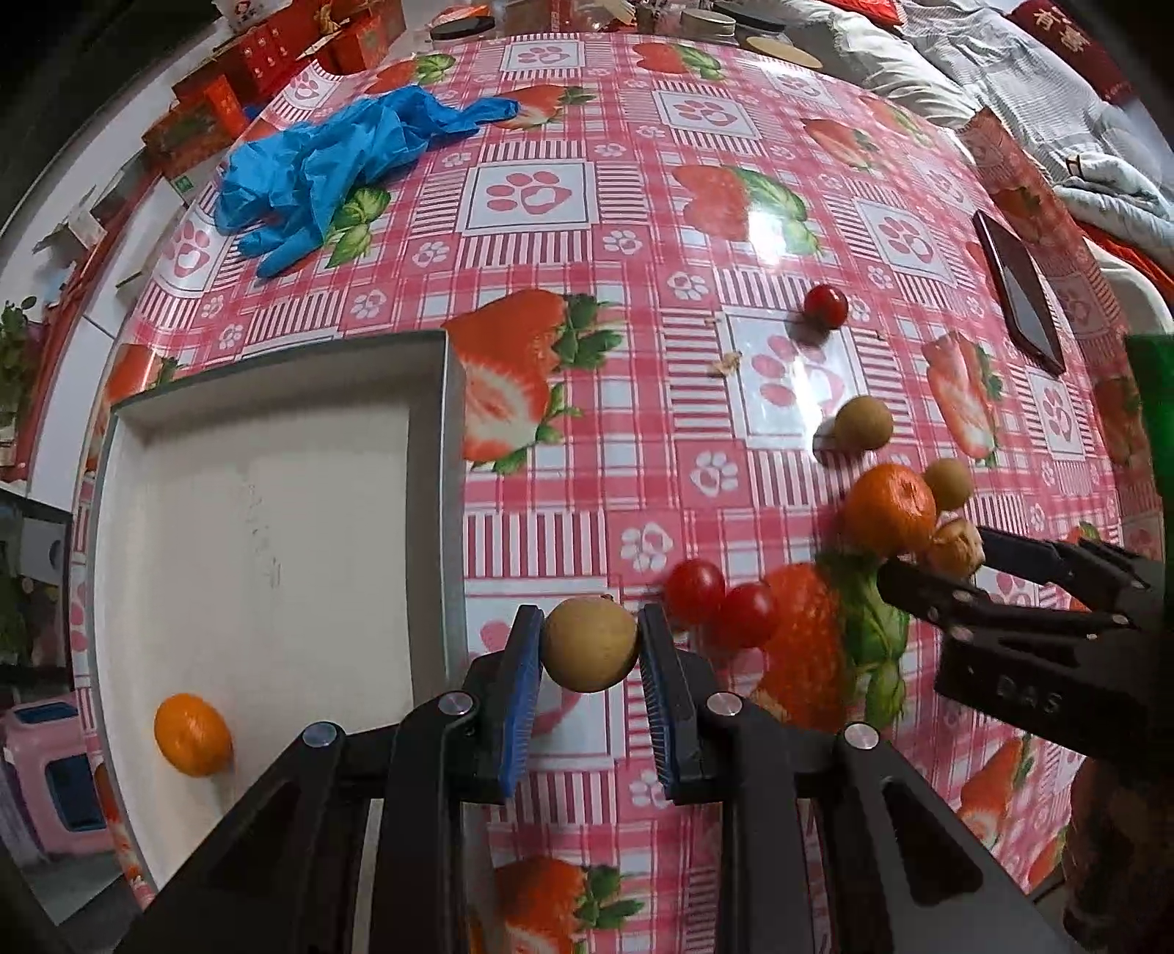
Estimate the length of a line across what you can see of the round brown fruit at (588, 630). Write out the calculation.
True size: about 2.4 cm
Edge pixels: (588, 596), (588, 692)
Apparent size = 692 - 596 = 96 px
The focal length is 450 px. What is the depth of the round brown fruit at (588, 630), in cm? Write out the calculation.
Distance = focal length * true size / apparent size = 450 * 2.4 / 96 = 11.2 cm
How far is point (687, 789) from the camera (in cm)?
6.6
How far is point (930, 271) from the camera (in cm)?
21.3
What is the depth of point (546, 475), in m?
0.174
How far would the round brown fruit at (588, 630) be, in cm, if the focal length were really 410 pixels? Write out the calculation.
Distance = focal length * true size / apparent size = 410 * 2.4 / 96 = 10.2 cm
